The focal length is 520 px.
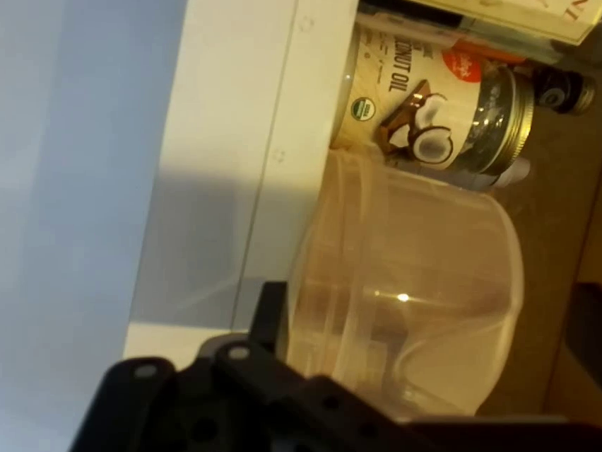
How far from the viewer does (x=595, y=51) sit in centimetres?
26.4

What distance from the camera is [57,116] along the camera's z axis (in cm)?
43.0

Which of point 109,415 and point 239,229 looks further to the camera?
point 239,229

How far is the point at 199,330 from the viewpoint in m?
0.163

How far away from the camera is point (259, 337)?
12.1 cm

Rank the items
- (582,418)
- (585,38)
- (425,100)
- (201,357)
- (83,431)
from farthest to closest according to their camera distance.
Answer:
1. (582,418)
2. (425,100)
3. (585,38)
4. (201,357)
5. (83,431)

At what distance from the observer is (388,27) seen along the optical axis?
29.3 centimetres

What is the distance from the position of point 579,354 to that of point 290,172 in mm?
100

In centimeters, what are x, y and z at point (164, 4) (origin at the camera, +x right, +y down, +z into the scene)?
(-11.2, -18.2, 43.5)

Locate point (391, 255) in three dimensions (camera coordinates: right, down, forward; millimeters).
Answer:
(30, 10, 172)

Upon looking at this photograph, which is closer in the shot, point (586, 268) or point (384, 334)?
point (384, 334)

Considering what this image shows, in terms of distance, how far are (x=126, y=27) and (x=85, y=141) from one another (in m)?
0.099

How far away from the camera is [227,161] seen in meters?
0.159

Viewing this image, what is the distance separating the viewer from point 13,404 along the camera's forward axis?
17.28 inches

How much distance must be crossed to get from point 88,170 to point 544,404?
45.6cm

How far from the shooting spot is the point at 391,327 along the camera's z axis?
17.2 centimetres

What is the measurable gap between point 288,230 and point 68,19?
1.184ft

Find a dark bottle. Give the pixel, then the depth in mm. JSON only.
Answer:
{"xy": [506, 11], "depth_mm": 252}

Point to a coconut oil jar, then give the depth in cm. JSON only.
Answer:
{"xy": [428, 103], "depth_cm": 30.1}
